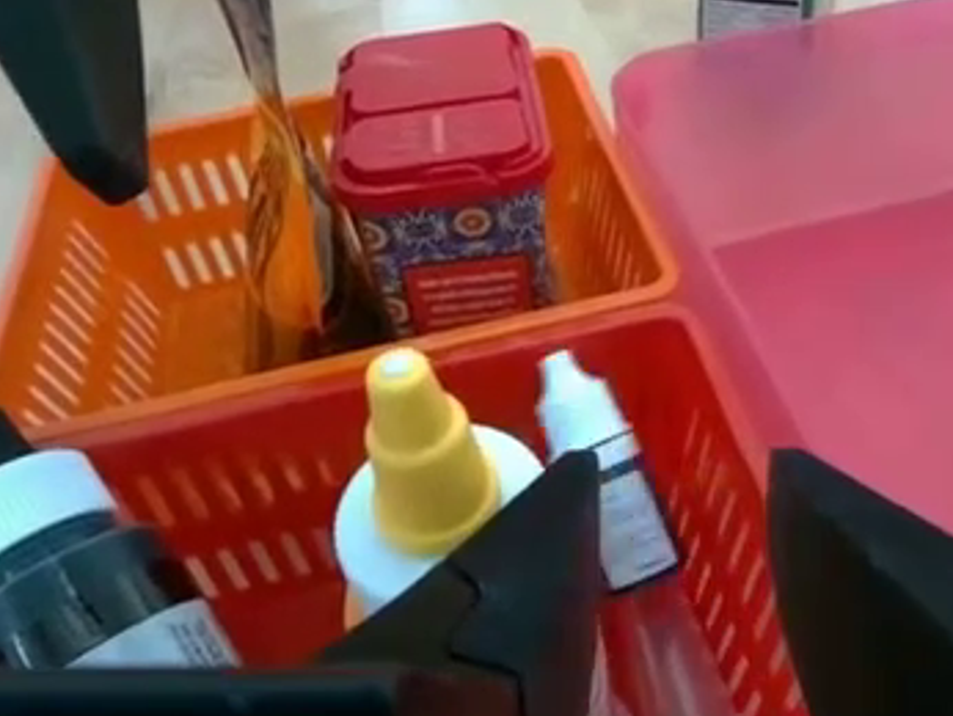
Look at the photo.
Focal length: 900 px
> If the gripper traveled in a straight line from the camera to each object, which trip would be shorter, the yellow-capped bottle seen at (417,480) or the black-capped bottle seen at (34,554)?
The yellow-capped bottle.
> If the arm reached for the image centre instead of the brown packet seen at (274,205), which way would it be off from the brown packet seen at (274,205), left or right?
Right.
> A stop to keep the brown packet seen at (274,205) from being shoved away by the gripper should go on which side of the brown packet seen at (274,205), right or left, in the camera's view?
Left.
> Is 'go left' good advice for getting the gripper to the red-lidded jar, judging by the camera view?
Yes.
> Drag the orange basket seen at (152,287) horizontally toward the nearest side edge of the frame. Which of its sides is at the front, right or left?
Left.
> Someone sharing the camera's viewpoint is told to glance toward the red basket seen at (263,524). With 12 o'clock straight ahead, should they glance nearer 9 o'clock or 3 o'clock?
9 o'clock.
